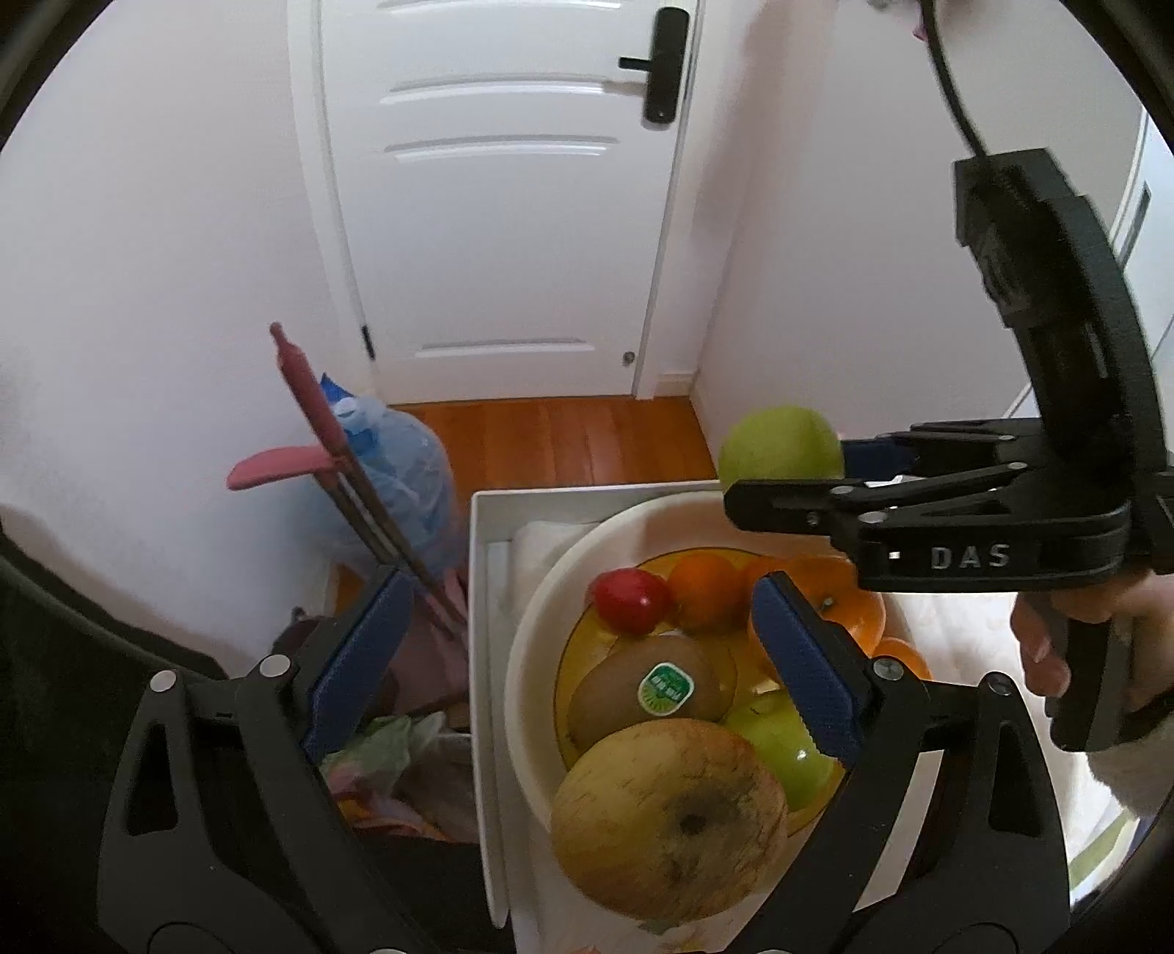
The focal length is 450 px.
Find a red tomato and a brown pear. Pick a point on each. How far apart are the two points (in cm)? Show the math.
Red tomato: at (630, 599), depth ~ 18.8 cm
Brown pear: at (668, 815), depth ~ 8.8 cm
Gap across the image ~ 3.2 cm
Depth gap = 18.8 - 8.8 = 10.0 cm
Distance = sqrt(gap across the image**2 + depth gap**2) = sqrt(3.2**2 + 10.0**2) = 10.5 cm
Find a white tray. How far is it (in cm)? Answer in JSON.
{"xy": [481, 660], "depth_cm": 16.3}
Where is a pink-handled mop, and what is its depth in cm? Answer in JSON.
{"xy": [316, 410], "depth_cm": 27.3}
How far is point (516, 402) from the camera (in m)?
1.369
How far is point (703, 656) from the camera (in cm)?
16.8
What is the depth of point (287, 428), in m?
0.773
